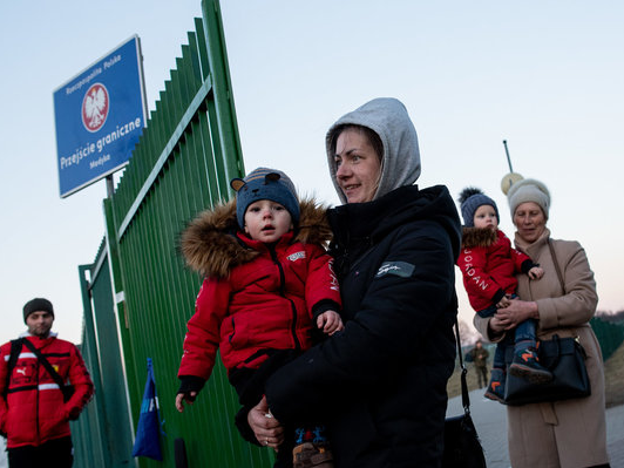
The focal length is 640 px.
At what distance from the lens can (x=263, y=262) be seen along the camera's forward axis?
7.43ft

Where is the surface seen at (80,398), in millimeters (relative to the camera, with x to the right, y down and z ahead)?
(-2051, 1454, 5738)

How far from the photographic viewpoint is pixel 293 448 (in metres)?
1.91

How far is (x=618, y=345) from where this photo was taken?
34636 millimetres

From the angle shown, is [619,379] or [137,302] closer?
[137,302]

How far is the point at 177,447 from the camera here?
13.2 ft

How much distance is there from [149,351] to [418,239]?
138 inches

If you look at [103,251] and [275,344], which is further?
[103,251]

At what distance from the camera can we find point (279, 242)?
2.38m

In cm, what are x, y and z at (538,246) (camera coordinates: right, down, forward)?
(132, 7, 373)

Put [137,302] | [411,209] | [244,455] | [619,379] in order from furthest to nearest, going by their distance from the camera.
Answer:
[619,379]
[137,302]
[244,455]
[411,209]

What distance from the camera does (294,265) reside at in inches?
88.2

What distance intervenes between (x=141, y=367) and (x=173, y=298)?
146 cm

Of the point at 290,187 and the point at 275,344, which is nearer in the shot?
the point at 275,344

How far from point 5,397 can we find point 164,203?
8.97 feet

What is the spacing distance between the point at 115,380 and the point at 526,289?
4.55 meters

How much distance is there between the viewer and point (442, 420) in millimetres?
1861

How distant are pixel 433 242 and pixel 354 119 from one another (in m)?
0.65

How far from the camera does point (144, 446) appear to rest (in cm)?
456

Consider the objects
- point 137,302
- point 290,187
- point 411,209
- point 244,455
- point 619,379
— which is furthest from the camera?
point 619,379

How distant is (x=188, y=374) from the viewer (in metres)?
2.20

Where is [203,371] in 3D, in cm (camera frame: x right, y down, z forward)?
(-37, 47, 222)

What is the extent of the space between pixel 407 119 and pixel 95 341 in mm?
6557
